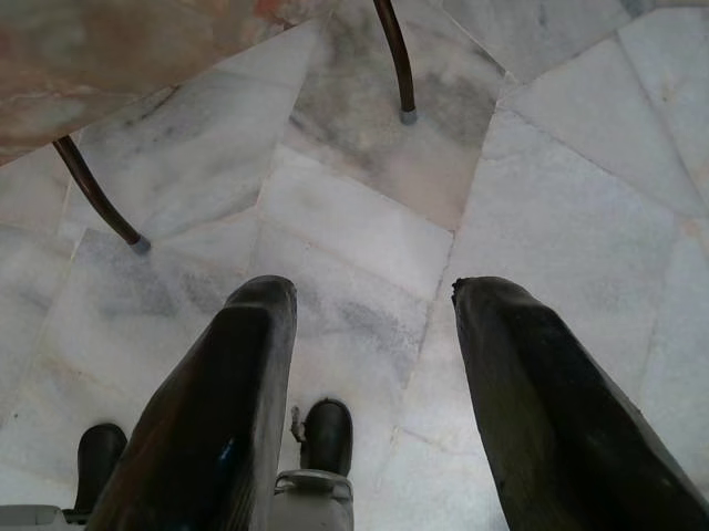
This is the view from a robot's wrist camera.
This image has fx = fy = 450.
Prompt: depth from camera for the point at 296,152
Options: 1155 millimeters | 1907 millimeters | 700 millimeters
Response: 700 millimeters

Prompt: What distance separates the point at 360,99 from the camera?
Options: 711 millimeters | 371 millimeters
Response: 711 millimeters

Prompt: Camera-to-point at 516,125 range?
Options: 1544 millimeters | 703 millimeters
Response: 703 millimeters

